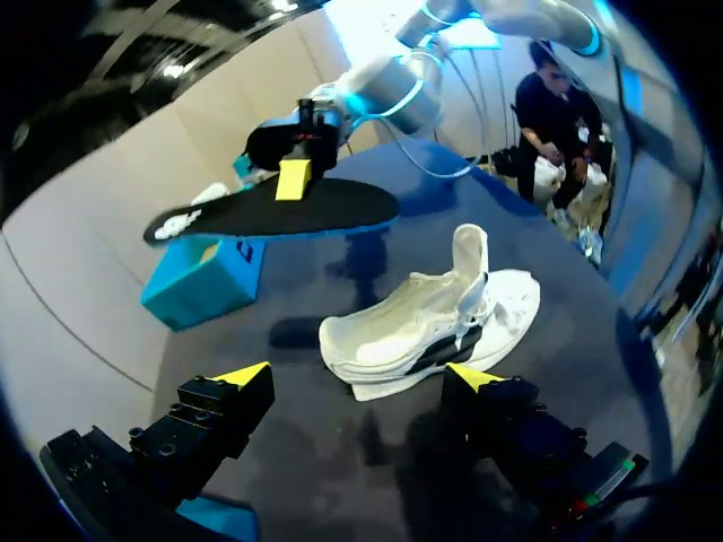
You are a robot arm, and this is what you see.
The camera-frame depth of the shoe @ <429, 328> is 0.21 m.
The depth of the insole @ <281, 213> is 0.16 m.
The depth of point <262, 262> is 0.57 m.
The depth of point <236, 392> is 0.07 m.
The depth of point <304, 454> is 0.24 m.
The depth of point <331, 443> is 0.25 m.
